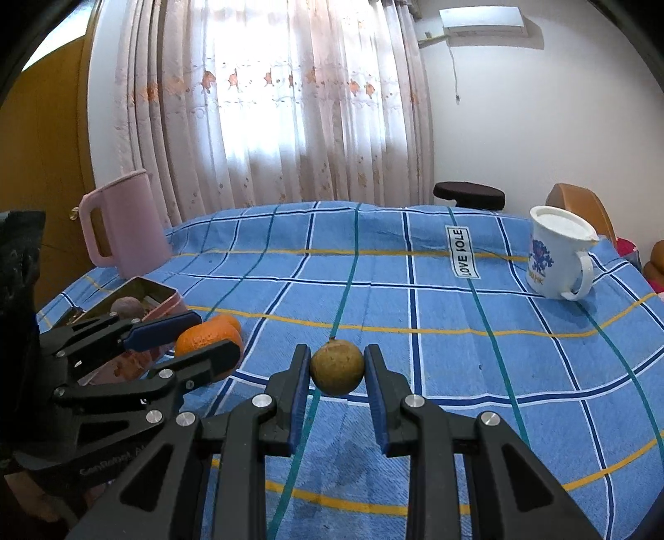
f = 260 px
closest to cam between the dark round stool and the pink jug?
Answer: the pink jug
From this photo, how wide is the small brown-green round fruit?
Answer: 2.6 cm
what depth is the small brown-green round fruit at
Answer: 10.6 cm
